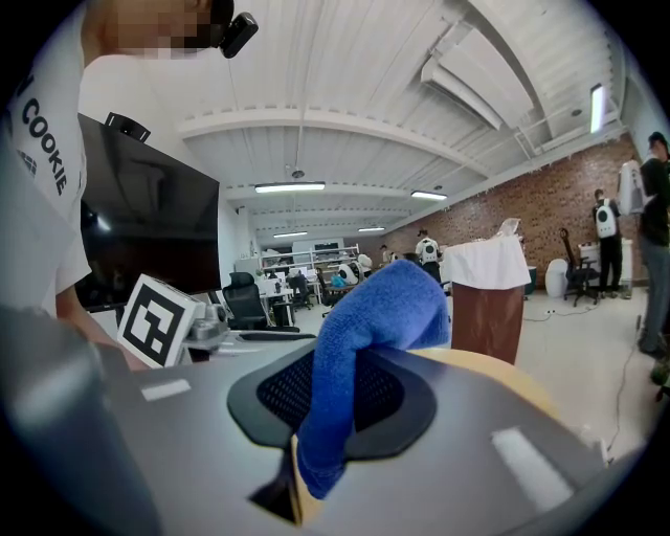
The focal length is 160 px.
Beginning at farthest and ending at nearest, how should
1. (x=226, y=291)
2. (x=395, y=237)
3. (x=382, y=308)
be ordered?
1. (x=395, y=237)
2. (x=226, y=291)
3. (x=382, y=308)

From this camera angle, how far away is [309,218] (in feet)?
13.502

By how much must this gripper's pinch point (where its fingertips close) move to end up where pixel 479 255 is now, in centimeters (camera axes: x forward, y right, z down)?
(49.5, 69.0, -9.6)

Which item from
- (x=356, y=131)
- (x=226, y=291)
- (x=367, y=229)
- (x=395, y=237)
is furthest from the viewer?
(x=395, y=237)

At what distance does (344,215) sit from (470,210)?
327.8cm

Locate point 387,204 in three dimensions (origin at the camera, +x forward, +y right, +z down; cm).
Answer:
(430.8, 149.7, -174.8)

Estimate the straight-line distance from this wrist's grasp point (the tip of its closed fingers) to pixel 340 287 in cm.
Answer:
249.7

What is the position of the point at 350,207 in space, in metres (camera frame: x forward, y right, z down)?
(4.285, 0.393, -1.604)

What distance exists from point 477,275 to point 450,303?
2801 millimetres

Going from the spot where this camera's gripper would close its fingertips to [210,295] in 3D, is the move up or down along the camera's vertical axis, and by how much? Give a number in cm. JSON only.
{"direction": "down", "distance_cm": 28.3}

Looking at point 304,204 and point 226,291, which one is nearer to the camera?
point 226,291

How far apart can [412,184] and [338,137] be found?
2.341m

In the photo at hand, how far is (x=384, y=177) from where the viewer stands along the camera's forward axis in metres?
3.014

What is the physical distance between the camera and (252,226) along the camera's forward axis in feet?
12.698

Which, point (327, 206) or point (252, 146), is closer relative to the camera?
point (252, 146)

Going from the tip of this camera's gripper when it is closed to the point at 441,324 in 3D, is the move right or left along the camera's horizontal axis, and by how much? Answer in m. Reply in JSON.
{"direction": "right", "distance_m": 0.078}

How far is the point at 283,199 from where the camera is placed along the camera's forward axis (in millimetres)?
3386

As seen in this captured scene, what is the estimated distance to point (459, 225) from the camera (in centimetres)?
351.2

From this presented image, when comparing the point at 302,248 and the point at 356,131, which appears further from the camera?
the point at 302,248

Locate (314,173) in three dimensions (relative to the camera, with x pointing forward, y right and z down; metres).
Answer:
(2.677, -0.398, -1.696)

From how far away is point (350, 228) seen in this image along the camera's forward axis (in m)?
4.688

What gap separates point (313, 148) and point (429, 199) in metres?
3.619

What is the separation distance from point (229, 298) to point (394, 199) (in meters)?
4.260

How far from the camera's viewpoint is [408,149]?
2.142 m

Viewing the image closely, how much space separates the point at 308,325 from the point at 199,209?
107.69 inches

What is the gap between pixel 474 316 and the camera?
2.161ft

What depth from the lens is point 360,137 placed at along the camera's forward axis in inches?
74.81
